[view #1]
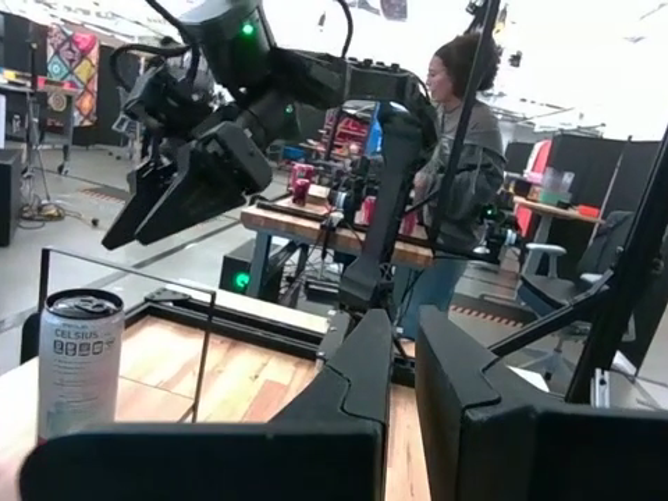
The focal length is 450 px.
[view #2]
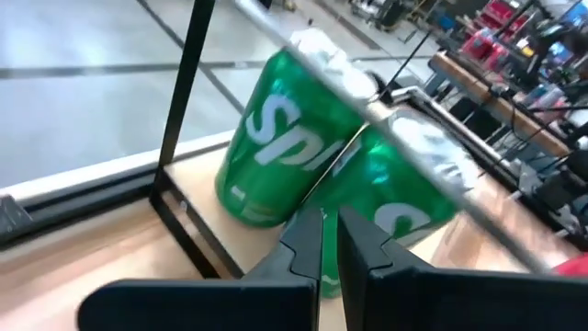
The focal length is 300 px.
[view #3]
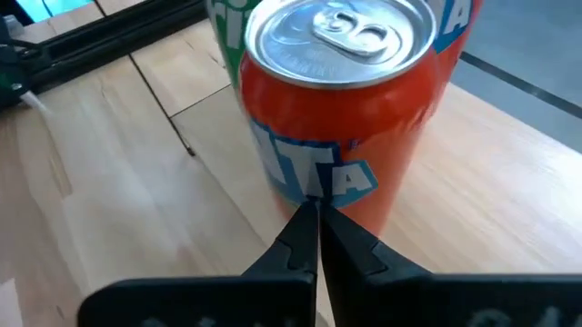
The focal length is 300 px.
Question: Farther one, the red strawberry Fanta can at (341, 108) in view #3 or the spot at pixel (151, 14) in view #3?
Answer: The spot at pixel (151, 14) in view #3

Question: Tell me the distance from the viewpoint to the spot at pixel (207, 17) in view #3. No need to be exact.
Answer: Approx. 0.4 m

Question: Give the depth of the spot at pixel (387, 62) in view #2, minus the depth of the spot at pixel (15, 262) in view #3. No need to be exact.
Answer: 4.0 m

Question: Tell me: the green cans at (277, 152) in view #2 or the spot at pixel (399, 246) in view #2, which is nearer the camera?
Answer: The spot at pixel (399, 246) in view #2

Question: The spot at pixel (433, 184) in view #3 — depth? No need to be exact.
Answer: Approx. 0.2 m

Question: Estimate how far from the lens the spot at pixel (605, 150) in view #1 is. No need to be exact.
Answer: Approx. 4.1 m

